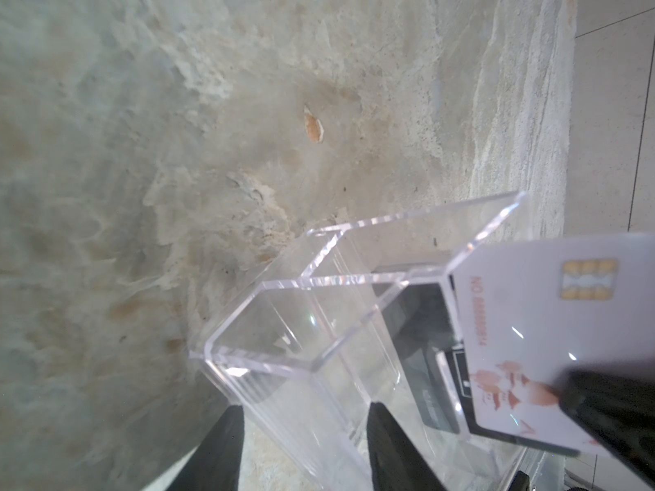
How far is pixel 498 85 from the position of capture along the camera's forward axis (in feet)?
0.70

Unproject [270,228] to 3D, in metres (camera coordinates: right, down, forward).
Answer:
(-0.021, -0.005, 0.100)

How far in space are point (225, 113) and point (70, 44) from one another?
0.04 meters

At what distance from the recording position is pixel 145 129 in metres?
0.07

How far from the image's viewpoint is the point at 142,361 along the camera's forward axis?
0.248 feet

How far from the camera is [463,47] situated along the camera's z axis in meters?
0.18

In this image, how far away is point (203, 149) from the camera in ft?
0.27

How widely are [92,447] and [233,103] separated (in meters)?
0.10

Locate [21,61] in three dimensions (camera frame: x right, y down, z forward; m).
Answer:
(-0.068, -0.038, 0.057)

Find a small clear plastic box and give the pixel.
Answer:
(307, 340)

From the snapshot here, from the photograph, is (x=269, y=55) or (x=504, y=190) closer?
(x=269, y=55)

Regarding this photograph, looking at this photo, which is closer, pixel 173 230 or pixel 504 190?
pixel 173 230

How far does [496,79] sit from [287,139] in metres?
0.18

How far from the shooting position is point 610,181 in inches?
16.32

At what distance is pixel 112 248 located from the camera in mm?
69

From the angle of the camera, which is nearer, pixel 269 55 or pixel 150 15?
pixel 150 15

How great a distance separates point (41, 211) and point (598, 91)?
563mm

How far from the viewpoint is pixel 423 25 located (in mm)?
150
